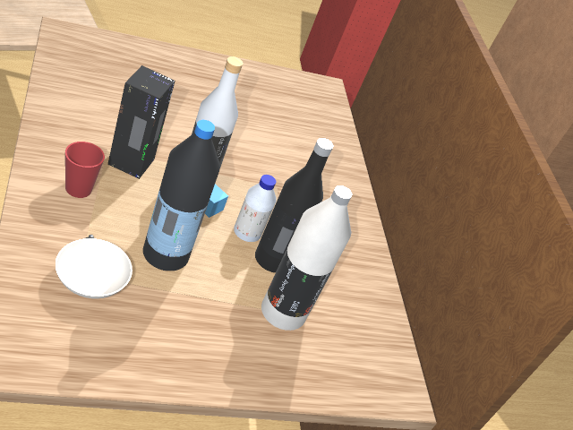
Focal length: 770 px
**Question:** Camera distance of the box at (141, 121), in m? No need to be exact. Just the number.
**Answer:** 1.5

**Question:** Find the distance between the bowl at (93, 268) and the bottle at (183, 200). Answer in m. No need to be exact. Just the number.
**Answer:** 0.2

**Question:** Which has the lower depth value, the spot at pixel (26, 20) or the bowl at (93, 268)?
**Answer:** bowl at (93, 268)

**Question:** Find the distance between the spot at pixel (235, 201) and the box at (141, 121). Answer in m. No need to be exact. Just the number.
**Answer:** 0.3

